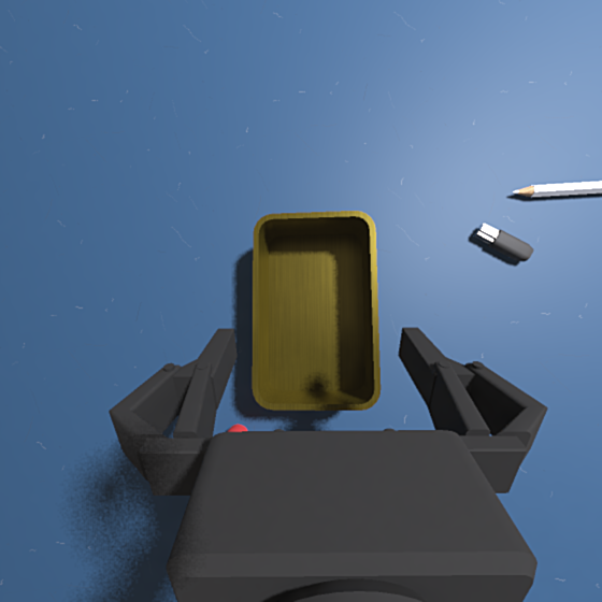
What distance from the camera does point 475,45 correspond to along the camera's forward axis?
11.02 inches

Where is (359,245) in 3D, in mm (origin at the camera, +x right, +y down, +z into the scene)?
(55, -52, 269)

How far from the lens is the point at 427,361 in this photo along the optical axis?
135 millimetres

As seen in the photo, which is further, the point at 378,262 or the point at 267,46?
the point at 267,46

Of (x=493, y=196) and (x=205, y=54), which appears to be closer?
(x=493, y=196)

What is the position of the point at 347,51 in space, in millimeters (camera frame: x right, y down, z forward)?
(47, -253, 289)

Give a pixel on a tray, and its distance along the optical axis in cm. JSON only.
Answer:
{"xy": [315, 312], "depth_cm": 26.6}

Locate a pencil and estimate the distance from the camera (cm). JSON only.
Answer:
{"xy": [561, 189], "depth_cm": 25.3}

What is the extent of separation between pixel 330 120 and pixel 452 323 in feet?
0.75

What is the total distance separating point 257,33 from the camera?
29.7 cm

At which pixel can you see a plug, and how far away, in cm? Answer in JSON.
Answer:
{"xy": [504, 243], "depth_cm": 25.1}

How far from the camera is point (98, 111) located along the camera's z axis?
0.993 feet

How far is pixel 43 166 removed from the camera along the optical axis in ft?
0.99

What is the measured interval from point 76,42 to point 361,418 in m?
0.49

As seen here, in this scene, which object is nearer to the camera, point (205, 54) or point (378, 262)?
point (378, 262)

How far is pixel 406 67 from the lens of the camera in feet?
0.93

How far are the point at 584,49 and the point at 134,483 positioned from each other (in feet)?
1.94

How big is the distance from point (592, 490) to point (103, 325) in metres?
0.46

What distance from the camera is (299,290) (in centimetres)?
26.9

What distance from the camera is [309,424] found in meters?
0.26
